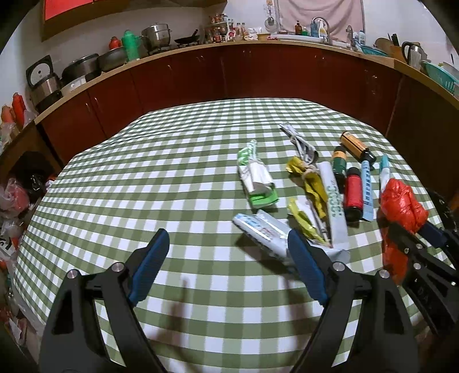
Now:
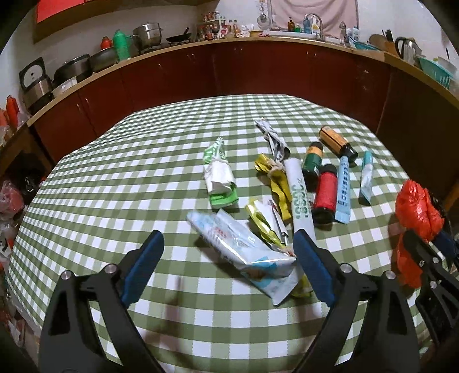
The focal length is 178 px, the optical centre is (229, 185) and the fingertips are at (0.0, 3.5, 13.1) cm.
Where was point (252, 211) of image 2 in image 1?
[294, 210]
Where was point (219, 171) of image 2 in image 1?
[258, 172]
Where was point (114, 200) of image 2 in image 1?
[141, 201]
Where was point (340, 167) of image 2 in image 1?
[363, 170]
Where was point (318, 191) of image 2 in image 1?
[346, 192]
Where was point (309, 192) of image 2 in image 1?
[339, 192]
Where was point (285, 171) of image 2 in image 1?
[318, 173]
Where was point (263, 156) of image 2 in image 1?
[296, 158]
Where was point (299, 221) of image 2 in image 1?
[335, 219]
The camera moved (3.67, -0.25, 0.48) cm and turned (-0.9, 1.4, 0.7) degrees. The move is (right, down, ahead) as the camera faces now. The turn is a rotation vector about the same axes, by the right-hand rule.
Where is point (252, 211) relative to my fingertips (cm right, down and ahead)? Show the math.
Match in image 1: (294, 210)
Lens distortion: too large to triangulate
Estimated depth ≈ 15.1 cm
Right of the camera = (x - centre x) * depth / focal length = (252 - 229) * 15.1 / 178 = 2.0 cm
Down from the camera = (y - centre y) * depth / focal length = (211 - 185) * 15.1 / 178 = 2.2 cm
Offset = (right, down, depth) - fingertips = (2.0, 2.2, 15.1) - (0.0, 3.5, 13.1) = (2.0, -1.3, 2.0) cm
Would closing now pinch that exact spot? no
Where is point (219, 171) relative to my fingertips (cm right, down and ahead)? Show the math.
Match in image 1: (258, 172)
Lens distortion: small
With the camera's turn undone = (258, 172) rotated by (0.9, -1.4, -0.7) degrees = (253, 169)
Parallax in x = 253 - 219 = 34 px
Pixels from centre = 253 - 229 = 24 px
Depth = (focal length * move right - pixels from centre * move ahead) / parallax = (178 * 3.67 - 24 * 0.48) / 34 = (653.26 - 11.52) / 34 = 641.74 / 34 = 18.9 cm
Right of the camera = (x - centre x) * depth / focal length = (219 - 229) * 18.9 / 178 = -1.1 cm
Down from the camera = (y - centre y) * depth / focal length = (171 - 185) * 18.9 / 178 = -1.5 cm
Offset = (right, down, depth) - fingertips = (-1.1, -1.5, 18.9) - (0.0, 3.5, 13.1) = (-1.1, -5.0, 5.8) cm
Would closing now pinch that exact spot? no
